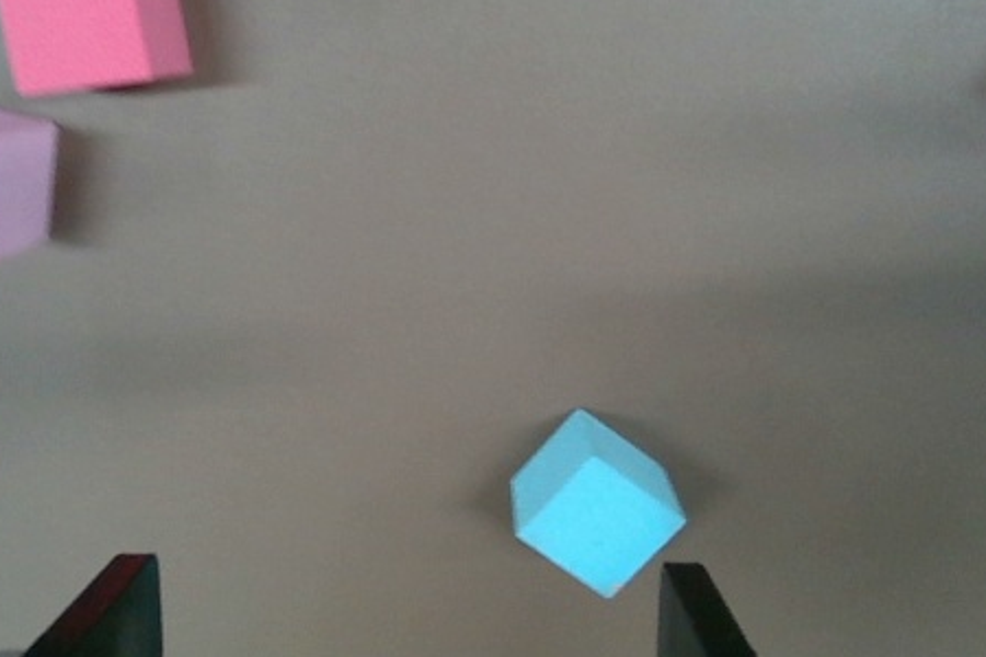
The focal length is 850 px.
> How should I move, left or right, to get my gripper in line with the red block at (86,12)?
left
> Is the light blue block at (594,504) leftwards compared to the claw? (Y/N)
N
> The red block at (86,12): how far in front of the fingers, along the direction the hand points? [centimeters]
21.1 centimeters
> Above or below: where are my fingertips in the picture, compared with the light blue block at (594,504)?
below
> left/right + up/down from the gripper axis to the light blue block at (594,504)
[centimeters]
right: 7.4 centimeters, down: 7.0 centimeters
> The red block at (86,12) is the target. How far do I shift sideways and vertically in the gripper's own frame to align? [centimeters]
left: 15.2 centimeters, up: 16.0 centimeters
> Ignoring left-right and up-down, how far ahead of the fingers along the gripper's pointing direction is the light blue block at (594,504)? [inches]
9.9 inches
